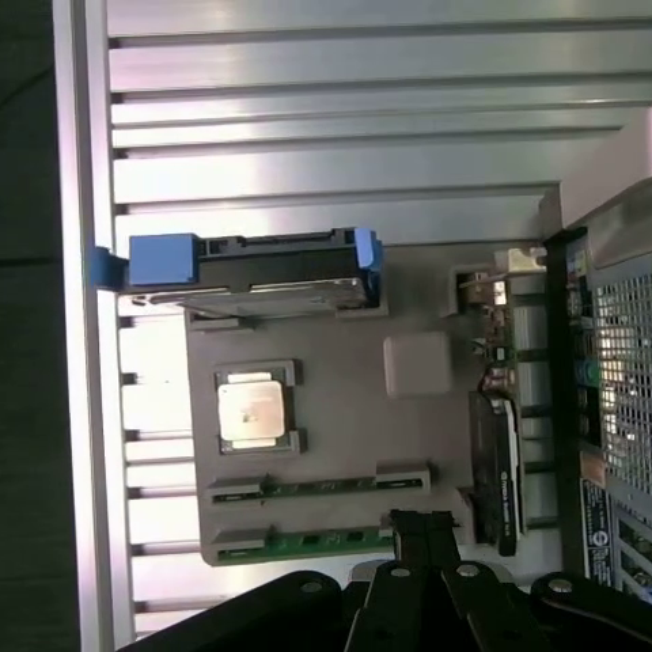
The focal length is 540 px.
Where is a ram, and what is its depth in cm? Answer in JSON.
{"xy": [319, 544], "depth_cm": 35.2}
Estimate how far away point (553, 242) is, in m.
0.364
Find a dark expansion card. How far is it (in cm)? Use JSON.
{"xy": [496, 469], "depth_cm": 29.8}
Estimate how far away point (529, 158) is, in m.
0.384
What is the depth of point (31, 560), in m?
1.188
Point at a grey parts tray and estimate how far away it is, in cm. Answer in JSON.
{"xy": [336, 443], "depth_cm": 36.7}
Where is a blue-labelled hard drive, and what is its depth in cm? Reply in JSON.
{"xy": [256, 264], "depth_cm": 22.2}
